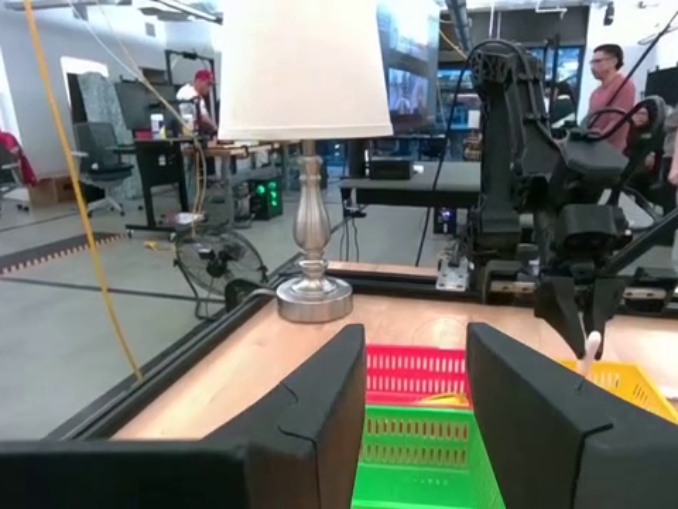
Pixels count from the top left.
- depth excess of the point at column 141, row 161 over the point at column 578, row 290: 156.9 inches
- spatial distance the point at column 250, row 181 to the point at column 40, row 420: 132.5 inches
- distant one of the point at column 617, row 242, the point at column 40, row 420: The point at column 40, row 420
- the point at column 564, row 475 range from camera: 2.4 inches
